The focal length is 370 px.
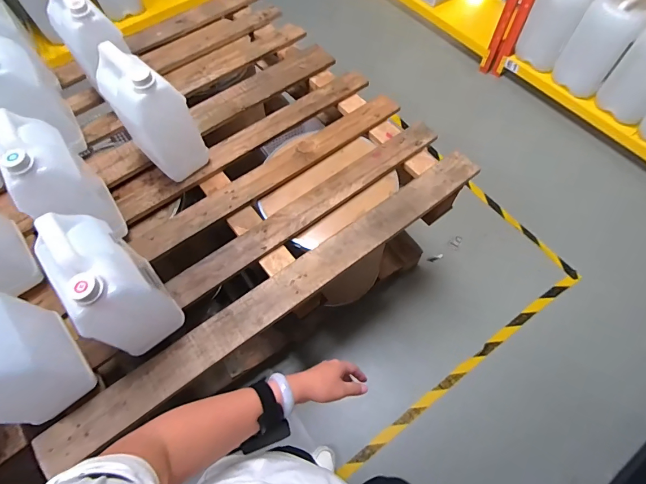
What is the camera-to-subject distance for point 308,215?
0.93m

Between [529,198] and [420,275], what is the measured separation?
1198 millimetres

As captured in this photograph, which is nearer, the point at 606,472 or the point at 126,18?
the point at 606,472

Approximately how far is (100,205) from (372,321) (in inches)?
42.44

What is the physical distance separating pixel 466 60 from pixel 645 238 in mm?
1403

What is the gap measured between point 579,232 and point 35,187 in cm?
242.8

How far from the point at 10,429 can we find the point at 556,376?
1545 millimetres

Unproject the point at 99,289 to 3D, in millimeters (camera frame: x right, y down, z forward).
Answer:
(-329, 70, 544)

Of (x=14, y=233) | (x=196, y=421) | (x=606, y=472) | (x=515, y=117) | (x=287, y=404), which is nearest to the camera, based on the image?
(x=196, y=421)

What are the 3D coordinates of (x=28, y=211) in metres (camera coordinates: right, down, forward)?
(-0.579, -0.059, 0.727)

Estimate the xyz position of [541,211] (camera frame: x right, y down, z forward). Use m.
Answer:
(1.332, -0.187, 2.253)

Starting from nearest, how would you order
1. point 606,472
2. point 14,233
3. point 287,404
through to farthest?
point 287,404 < point 14,233 < point 606,472

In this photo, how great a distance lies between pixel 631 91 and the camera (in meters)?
1.68

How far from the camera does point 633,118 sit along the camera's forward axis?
1.74 metres

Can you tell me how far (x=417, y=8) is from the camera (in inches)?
92.11

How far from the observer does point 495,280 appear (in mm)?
1571

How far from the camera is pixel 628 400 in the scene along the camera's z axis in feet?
4.26

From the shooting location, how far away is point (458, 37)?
2.26 meters

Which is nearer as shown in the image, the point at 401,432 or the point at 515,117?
the point at 401,432

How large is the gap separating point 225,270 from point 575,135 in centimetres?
205.9

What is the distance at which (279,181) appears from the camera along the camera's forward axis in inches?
39.11

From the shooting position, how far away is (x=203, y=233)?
936mm

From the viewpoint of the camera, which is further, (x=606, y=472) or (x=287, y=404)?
(x=606, y=472)
